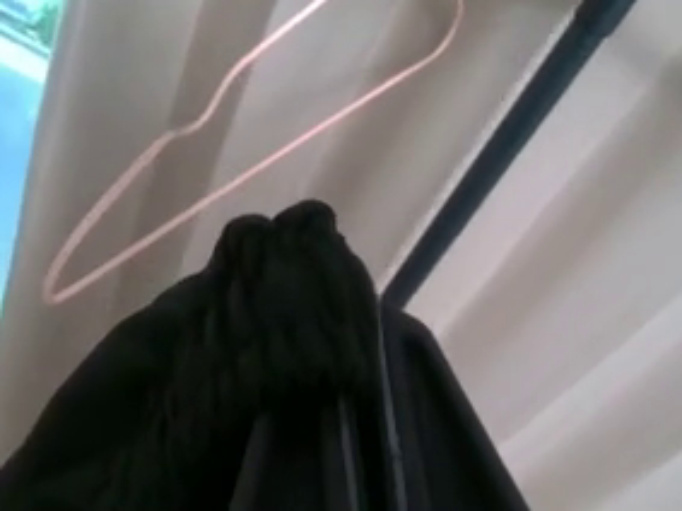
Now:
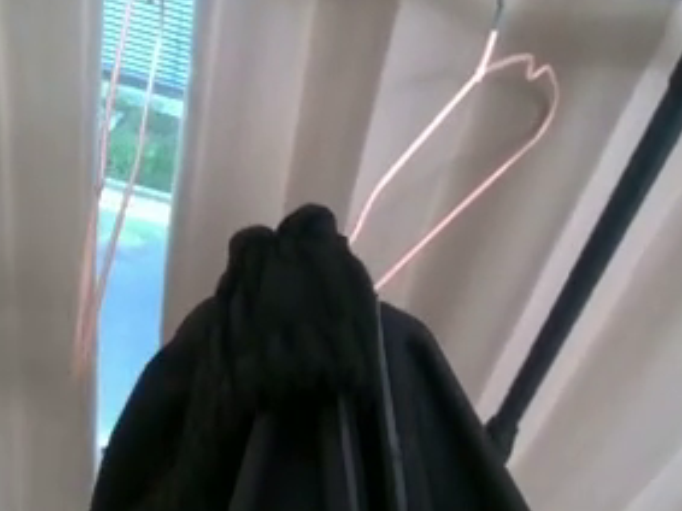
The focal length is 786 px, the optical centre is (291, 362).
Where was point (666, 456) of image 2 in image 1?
[517, 426]
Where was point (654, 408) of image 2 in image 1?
[515, 376]
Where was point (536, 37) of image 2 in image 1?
out of view
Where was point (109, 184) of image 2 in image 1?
out of view
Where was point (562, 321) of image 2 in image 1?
[424, 263]
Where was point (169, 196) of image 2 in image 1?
[46, 51]
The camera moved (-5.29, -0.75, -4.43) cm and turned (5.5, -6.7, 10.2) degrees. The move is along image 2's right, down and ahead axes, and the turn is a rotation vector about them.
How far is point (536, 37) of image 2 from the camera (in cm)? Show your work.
Same point in image 1: out of view, so can't triangulate
Depth: about 61.3 cm
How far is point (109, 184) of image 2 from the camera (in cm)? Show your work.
Same point in image 1: out of view, so can't triangulate
Depth: about 80.6 cm
